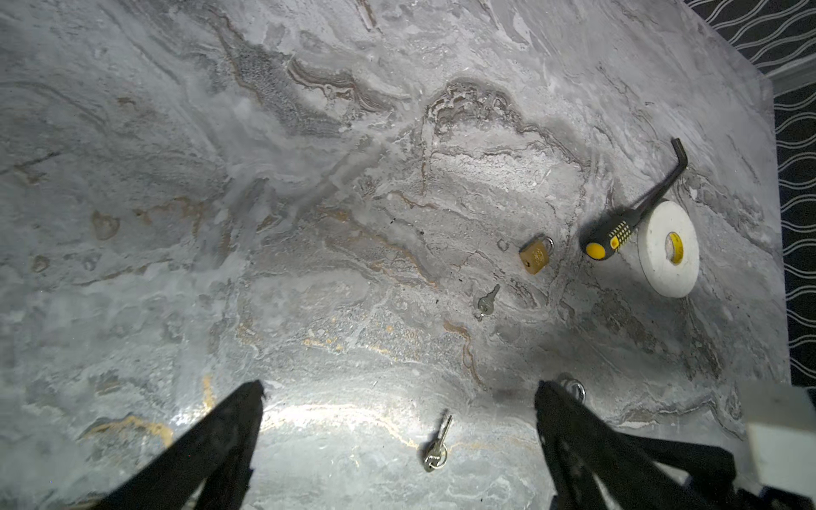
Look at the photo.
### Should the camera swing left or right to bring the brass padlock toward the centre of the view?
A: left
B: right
B

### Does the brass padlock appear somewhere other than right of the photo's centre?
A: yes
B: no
B

